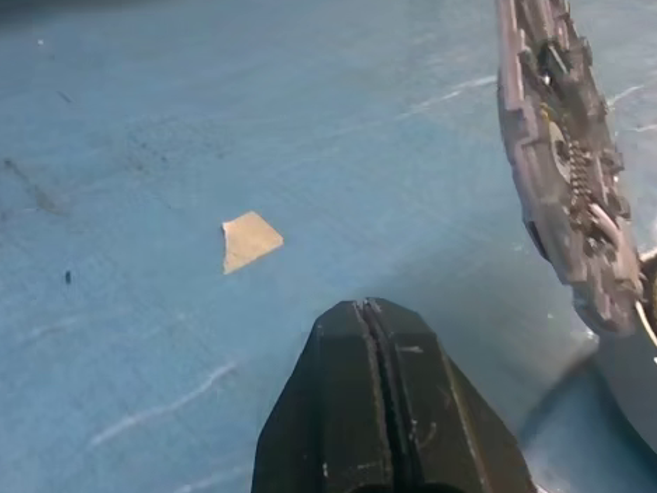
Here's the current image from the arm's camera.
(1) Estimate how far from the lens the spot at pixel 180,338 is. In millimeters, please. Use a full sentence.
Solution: From the viewpoint of this photo, the spot at pixel 180,338 is 175 millimetres away.
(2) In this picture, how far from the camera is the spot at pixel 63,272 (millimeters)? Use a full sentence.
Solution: The z-distance from the camera to the spot at pixel 63,272 is 196 millimetres.
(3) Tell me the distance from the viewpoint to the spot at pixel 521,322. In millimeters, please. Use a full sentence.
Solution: From where the picture was taken, the spot at pixel 521,322 is about 191 millimetres away.
